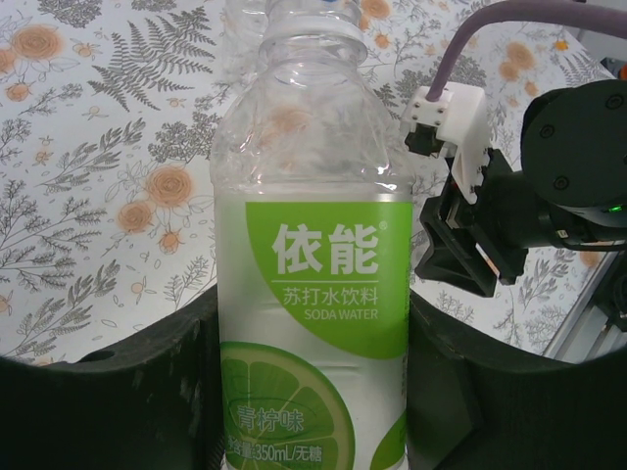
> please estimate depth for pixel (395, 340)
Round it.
It's 10 centimeters away.
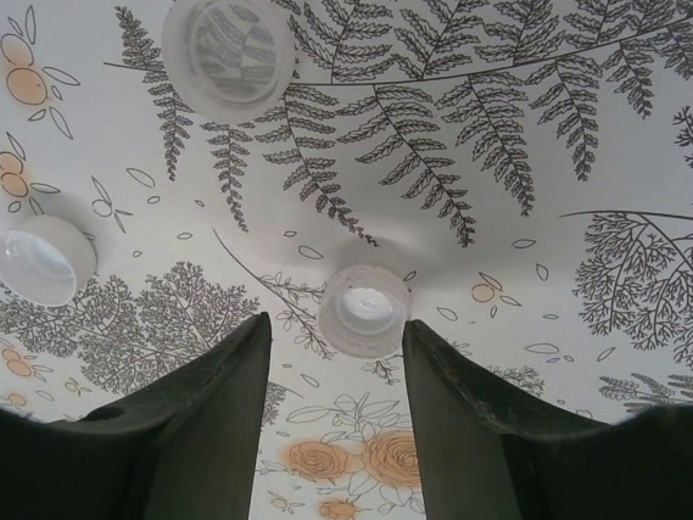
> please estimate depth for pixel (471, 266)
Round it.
It's 15 centimeters away.
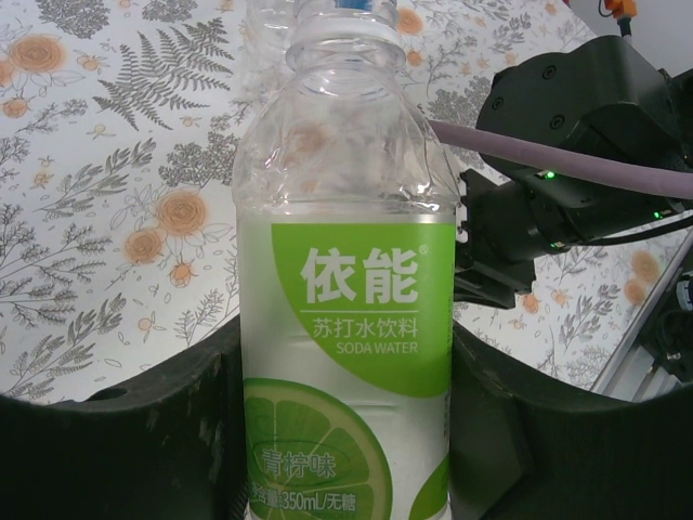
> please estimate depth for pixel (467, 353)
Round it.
It's 10 centimeters away.
